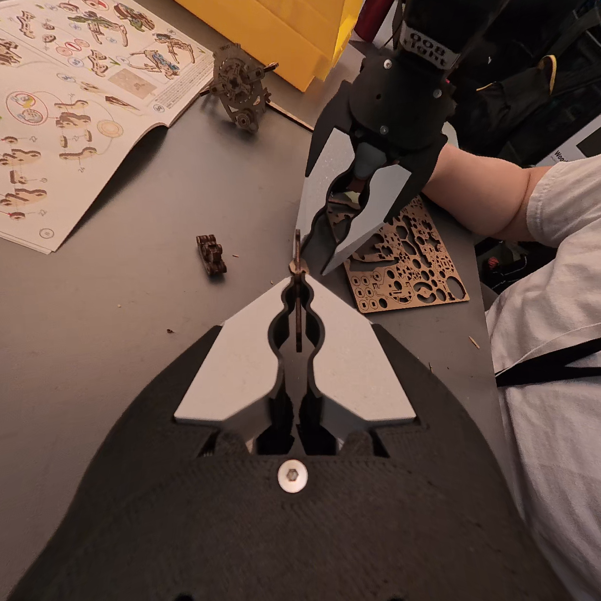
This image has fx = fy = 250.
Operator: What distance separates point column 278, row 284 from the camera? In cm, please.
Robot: 12.1 cm
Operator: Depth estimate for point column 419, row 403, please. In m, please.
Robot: 0.068 m
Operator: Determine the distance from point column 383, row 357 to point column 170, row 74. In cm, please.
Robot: 33.1 cm
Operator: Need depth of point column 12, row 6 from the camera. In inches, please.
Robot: 7.9 in
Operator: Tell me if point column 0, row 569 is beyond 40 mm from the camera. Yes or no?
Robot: Yes
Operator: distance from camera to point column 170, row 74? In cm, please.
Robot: 24.8 cm
